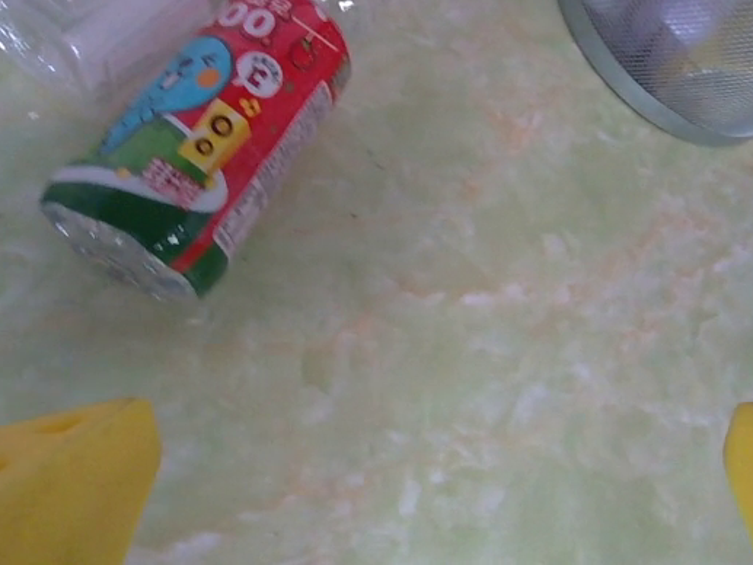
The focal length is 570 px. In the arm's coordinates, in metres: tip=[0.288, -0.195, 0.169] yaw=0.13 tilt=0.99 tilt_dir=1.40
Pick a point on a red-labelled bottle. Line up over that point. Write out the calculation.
Red-labelled bottle: pixel (209, 150)
Where the gripper would land: (284, 432)
Error right in the image ≈ -0.046 m
Error up in the image ≈ 0.084 m
Image right, in the arm's axes = (cos(yaw), sin(yaw)) = (cos(0.13), sin(0.13)) = (0.992, 0.130)
Image up, in the arm's axes = (-sin(yaw), cos(yaw)) = (-0.130, 0.992)
Move = error right * image right + error up * image up = -0.046 * (0.992, 0.130) + 0.084 * (-0.130, 0.992) = (-0.057, 0.077) m
Target = tip + move = (0.288, -0.195) + (-0.057, 0.077) = (0.231, -0.118) m
Distance to move = sqrt((-0.057)^2 + 0.077^2) = 0.096 m
Lined up before the move (within 0.02 m)? 0.096 >= 0.02, so no
